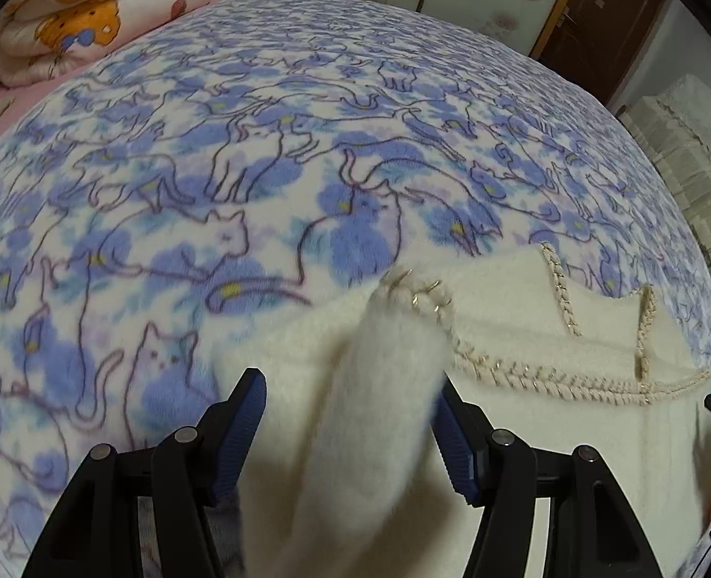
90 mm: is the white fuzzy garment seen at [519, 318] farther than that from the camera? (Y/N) Y
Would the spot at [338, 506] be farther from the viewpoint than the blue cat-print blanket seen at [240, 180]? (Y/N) N
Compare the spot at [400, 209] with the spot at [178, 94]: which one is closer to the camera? The spot at [400, 209]
